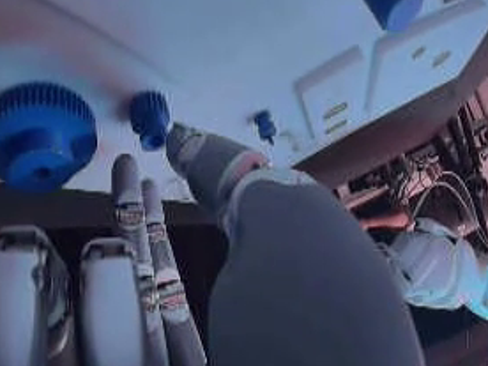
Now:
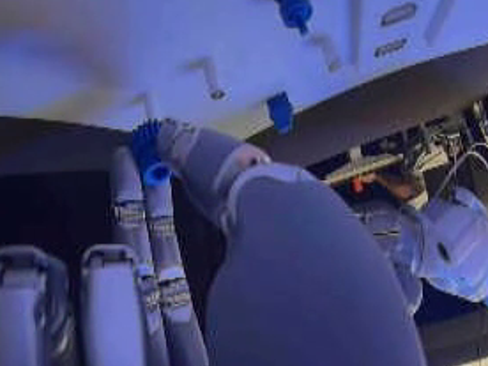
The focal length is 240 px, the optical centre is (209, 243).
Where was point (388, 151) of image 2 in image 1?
[373, 184]
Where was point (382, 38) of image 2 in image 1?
[328, 124]
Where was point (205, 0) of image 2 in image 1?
[216, 132]
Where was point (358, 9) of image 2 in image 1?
[306, 116]
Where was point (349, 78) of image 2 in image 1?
[313, 147]
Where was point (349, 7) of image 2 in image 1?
[302, 114]
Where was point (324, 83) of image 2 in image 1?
[295, 154]
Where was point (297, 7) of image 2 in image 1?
[267, 132]
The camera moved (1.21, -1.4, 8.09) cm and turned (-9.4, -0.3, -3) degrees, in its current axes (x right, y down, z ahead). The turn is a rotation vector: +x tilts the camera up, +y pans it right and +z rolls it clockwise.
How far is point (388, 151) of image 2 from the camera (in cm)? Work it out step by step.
In image 1: (373, 184)
Lens distortion: too large to triangulate
Estimated depth ~ 124.7 cm
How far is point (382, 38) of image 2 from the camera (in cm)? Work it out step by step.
In image 1: (328, 124)
Lens distortion: too large to triangulate
Estimated depth ~ 10.8 cm
